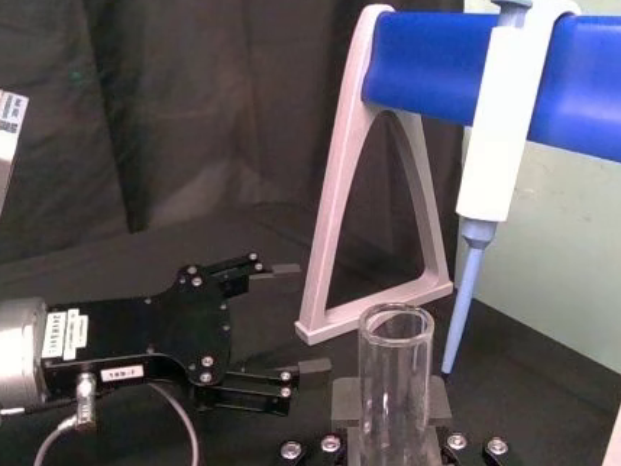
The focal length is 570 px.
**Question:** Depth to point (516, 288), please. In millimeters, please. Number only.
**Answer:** 899

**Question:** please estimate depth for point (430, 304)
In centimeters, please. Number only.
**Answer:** 55.9

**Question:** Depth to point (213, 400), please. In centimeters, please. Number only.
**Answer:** 31.1

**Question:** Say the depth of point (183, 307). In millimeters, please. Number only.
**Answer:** 335

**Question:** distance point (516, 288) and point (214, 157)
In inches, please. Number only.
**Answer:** 20.2

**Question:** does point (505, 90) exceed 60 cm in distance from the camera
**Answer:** no

